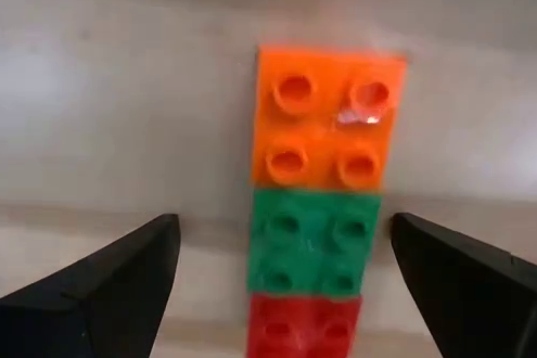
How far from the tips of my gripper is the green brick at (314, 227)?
2.4 cm

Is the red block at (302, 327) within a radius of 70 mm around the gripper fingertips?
Yes

